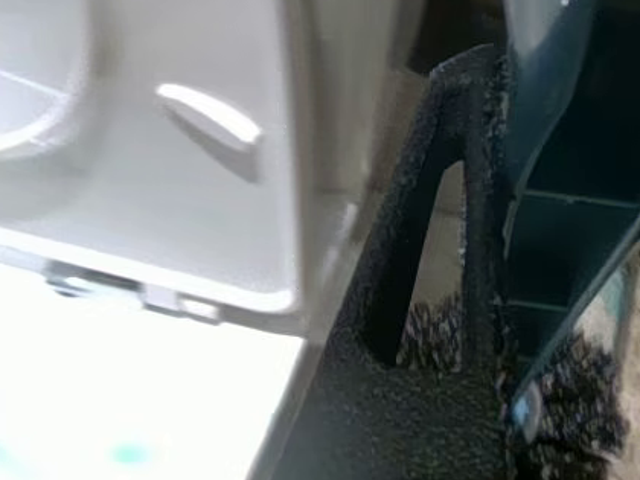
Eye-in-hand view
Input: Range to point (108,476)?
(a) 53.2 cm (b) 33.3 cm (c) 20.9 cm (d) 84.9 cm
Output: a
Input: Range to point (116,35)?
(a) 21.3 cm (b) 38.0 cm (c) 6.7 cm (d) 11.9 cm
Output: b
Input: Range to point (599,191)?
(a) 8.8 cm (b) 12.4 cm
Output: a
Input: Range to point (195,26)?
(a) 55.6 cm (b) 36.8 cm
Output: b
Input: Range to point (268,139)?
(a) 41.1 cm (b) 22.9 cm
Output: a
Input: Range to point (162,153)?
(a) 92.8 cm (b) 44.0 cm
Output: b
